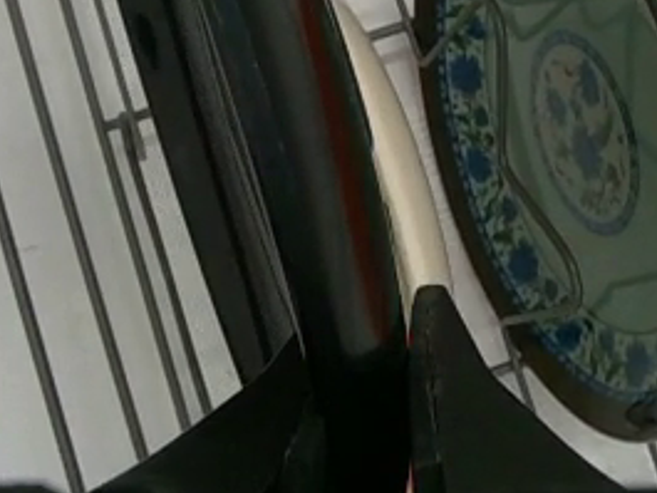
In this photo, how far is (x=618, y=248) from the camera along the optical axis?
0.239 meters

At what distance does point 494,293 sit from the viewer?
11.87 inches

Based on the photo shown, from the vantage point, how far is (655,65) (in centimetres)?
18.8

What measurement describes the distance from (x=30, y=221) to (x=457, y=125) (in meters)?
0.147

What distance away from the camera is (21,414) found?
33.6 centimetres

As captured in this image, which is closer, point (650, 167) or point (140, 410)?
point (650, 167)

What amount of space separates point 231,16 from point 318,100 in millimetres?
13

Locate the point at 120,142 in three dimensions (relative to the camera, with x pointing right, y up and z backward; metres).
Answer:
(-0.069, 0.035, -0.335)

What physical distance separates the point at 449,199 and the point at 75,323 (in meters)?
0.130

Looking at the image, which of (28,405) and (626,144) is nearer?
(626,144)

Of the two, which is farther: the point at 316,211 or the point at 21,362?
the point at 21,362

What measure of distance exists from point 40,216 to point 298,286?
0.250 meters

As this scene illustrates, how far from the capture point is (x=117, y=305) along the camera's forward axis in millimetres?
333

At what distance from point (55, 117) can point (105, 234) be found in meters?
0.044

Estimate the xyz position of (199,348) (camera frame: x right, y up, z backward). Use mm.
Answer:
(-41, -33, -327)

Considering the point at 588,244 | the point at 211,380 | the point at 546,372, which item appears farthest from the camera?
the point at 211,380

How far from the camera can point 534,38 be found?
24.8 cm

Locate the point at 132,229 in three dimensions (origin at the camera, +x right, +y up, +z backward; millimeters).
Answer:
(-64, 6, -331)

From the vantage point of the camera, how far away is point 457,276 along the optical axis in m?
0.313

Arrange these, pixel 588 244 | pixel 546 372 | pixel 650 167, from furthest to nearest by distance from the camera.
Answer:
pixel 546 372
pixel 588 244
pixel 650 167

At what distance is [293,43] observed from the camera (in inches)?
4.09

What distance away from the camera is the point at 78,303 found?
1.098 ft

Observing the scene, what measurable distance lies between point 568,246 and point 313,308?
0.173 meters
